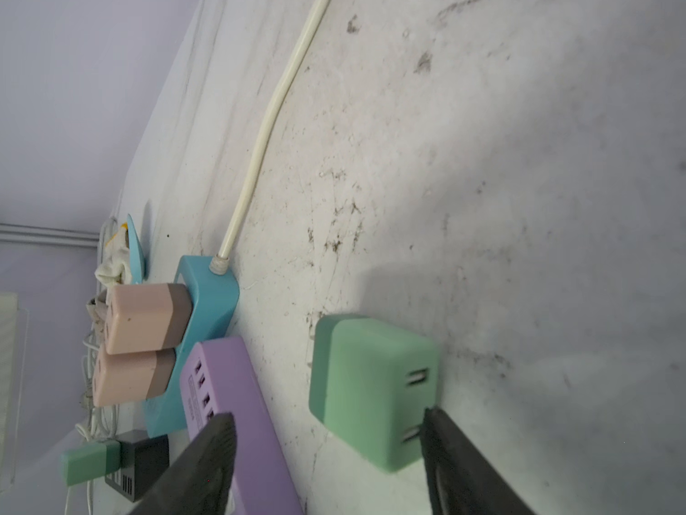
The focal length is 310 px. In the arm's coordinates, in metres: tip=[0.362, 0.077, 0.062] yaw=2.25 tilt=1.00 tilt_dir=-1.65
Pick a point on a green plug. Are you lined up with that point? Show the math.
Green plug: at (371, 388)
Going straight down, the gripper lands at: (365, 410)
Gap right in the image ≈ 0.003 m
Gap up in the image ≈ 0.007 m
Image right, in the arm's axes = (cos(yaw), sin(yaw)) = (cos(2.25), sin(2.25)) = (-0.628, 0.778)
Image up, in the arm's axes = (-sin(yaw), cos(yaw)) = (-0.778, -0.628)
Move = gap right · image right + gap up · image up = 0.003 · (-0.628, 0.778) + 0.007 · (-0.778, -0.628) = (-0.007, -0.002) m
Goal = tip + move = (0.362, 0.077) + (-0.007, -0.002) = (0.355, 0.075) m
Distance to move = √((-0.007)² + (-0.002)²) = 0.007 m
Lined up (within 0.02 m)? 0.007 < 0.02, so yes
